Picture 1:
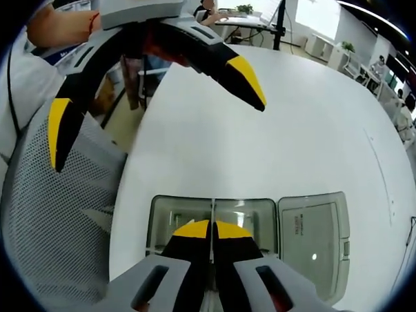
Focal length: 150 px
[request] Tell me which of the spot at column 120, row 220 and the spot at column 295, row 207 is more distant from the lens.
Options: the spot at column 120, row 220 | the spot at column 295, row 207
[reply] the spot at column 120, row 220
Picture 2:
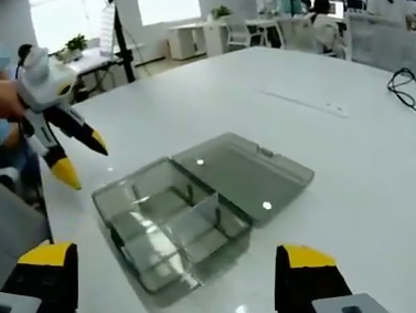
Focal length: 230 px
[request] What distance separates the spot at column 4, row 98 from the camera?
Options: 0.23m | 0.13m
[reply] 0.23m
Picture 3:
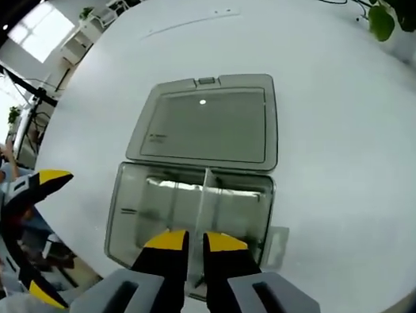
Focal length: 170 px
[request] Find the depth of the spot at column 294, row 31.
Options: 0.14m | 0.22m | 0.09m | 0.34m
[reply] 0.22m
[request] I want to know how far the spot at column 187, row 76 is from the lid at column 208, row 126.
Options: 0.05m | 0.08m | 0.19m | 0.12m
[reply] 0.12m
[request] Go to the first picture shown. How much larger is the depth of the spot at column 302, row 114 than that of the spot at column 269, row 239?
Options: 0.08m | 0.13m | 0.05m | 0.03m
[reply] 0.13m
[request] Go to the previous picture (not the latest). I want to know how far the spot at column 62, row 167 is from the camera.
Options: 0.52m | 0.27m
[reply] 0.27m
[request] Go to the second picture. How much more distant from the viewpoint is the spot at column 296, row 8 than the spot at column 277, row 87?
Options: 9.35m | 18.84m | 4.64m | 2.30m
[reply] 2.30m
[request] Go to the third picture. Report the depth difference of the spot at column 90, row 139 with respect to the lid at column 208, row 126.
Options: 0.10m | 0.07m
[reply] 0.10m
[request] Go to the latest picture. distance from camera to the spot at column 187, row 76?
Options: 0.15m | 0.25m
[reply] 0.25m
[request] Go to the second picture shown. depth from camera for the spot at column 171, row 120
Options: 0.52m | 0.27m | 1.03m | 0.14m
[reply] 0.52m
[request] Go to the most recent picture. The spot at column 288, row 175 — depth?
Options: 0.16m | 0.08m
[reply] 0.16m
